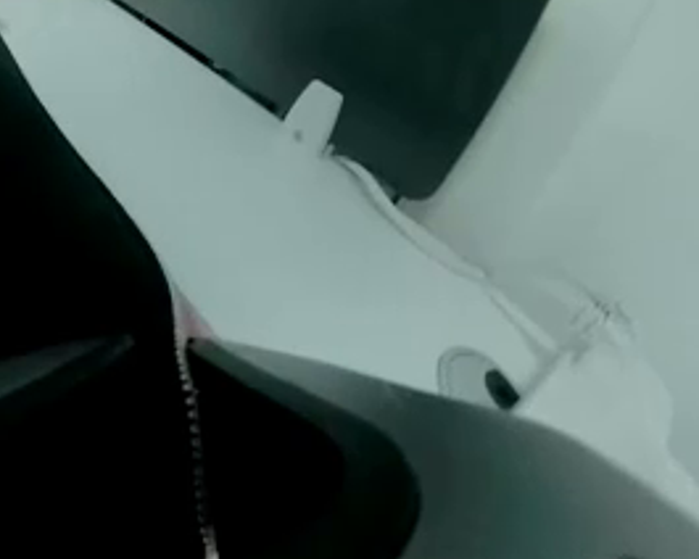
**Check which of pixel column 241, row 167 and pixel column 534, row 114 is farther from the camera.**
Pixel column 534, row 114

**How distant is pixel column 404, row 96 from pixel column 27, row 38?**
34.4cm

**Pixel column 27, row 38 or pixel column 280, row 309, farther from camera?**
Pixel column 27, row 38

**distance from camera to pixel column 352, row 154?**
32.7cm

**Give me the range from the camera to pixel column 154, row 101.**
26.7cm

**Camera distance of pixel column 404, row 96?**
29.0cm

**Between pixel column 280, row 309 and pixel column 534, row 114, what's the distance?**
26.5cm

